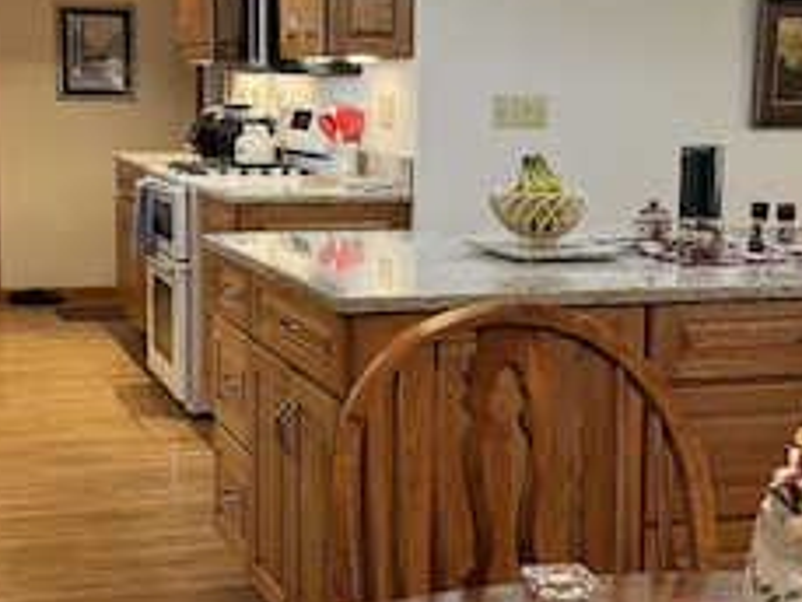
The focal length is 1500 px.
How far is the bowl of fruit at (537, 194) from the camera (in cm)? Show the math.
Opposite edges: (510, 179), (569, 236)
True size ≈ 18.1 cm
Size in the image = √((569 − 510)² + (236 − 179)²) = 82 px
Distance from the camera = focal length × true size ÷ size in the image = 1500 × 18.1 ÷ 82 = 331.1 cm
